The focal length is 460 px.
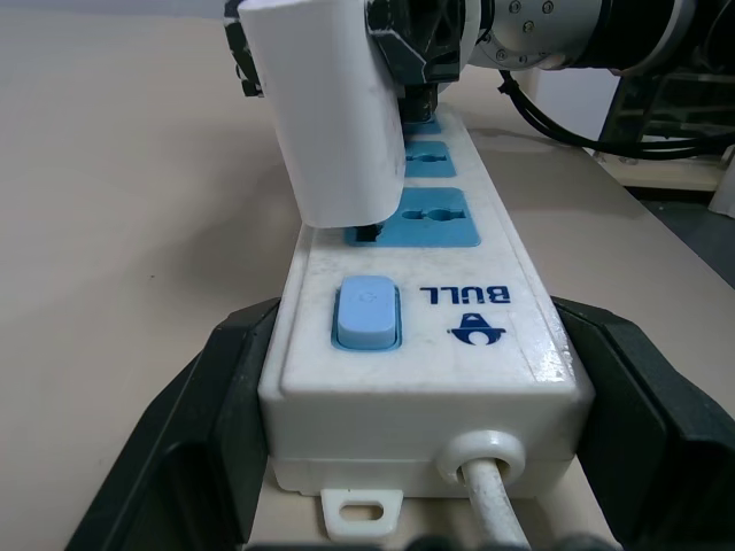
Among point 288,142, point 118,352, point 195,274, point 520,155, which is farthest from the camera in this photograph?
point 520,155

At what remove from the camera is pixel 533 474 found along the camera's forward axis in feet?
0.287

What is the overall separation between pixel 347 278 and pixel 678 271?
0.149 meters

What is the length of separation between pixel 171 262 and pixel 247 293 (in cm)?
3.3

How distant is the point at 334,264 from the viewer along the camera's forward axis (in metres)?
0.100

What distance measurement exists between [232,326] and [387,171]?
0.044m

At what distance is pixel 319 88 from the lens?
7.7cm

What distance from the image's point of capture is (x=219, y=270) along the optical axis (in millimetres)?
159

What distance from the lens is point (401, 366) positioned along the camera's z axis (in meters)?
0.078

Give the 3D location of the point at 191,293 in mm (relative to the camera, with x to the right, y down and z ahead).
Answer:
(-57, 5, 147)

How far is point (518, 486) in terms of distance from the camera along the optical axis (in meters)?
0.090

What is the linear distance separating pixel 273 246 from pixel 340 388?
109 millimetres

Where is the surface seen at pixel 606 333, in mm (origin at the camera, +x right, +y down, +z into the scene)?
(41, 10, 76)

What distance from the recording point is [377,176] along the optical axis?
0.303 feet

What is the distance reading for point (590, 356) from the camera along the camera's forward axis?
0.257 feet

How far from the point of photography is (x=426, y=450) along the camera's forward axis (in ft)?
0.273

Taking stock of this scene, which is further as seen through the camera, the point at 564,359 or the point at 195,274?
the point at 195,274

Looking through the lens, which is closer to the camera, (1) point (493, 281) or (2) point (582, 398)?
(2) point (582, 398)

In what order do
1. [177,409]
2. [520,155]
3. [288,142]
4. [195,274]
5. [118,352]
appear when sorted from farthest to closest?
[520,155] → [195,274] → [118,352] → [288,142] → [177,409]

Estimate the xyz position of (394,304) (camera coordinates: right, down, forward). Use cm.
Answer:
(0.5, 0.5, 8.6)

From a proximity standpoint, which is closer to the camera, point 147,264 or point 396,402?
point 396,402

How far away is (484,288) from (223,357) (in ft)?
0.174

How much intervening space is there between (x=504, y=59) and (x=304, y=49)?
0.191 metres
